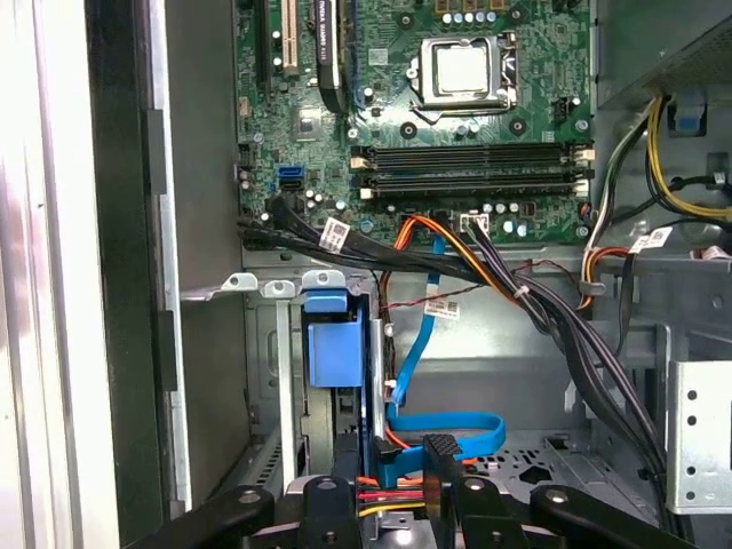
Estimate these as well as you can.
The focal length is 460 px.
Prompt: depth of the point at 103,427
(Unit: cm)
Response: Relative to the camera, the point at 103,427 sits at a depth of 36.1 centimetres.

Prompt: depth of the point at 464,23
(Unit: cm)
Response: Relative to the camera, the point at 464,23 sits at a depth of 30.7 centimetres.

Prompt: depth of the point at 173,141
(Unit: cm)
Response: Relative to the camera, the point at 173,141 sits at a depth of 17.5 centimetres.

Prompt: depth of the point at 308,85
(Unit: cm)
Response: Relative to the camera, the point at 308,85 sits at a depth of 31.7 centimetres.

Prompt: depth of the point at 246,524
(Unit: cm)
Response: Relative to the camera, the point at 246,524 sits at a depth of 10.2 centimetres.

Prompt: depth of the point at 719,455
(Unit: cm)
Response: Relative to the camera, the point at 719,455 sits at a depth of 17.4 centimetres.

